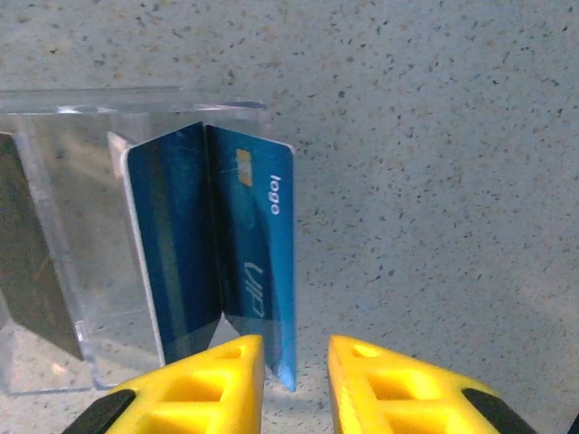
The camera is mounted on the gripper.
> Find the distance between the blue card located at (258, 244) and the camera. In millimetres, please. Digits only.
115
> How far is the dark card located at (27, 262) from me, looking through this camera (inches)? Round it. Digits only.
5
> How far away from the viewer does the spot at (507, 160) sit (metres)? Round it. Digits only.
0.21
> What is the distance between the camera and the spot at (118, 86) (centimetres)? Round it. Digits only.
14
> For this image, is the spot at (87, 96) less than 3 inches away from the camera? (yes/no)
no
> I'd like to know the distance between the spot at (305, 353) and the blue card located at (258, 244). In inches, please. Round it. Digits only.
5
